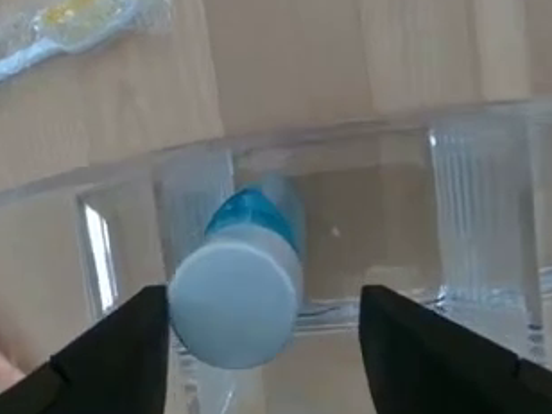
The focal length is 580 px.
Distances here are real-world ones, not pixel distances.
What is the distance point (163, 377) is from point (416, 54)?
12.6cm

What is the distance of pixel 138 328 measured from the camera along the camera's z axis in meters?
0.081

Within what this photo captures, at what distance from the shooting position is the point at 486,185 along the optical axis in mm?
181

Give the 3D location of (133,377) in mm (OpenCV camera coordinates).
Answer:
(-18, 22, 72)

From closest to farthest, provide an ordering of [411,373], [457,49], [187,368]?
[411,373] → [457,49] → [187,368]

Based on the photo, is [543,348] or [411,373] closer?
[411,373]

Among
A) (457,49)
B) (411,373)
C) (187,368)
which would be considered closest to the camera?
(411,373)

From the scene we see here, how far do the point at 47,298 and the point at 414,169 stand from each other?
131 mm

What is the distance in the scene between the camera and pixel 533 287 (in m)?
0.184

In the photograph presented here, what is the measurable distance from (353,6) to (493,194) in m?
0.070

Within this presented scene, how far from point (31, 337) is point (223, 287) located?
0.438ft

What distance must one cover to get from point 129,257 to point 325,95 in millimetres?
83

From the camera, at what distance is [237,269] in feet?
0.317

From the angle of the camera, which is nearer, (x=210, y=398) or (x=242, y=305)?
(x=242, y=305)

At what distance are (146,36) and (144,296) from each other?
11.3 cm

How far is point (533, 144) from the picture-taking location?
0.178m

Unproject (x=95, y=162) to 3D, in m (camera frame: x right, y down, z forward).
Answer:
(-0.060, -0.015, 0.189)

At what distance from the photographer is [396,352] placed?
9.2 cm

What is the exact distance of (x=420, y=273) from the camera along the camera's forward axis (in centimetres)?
18.6

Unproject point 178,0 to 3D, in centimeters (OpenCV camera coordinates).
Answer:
(-3.1, -6.5, 18.0)

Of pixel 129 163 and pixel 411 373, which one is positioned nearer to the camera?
pixel 411 373

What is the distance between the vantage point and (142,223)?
0.191 meters

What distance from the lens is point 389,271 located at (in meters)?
0.187
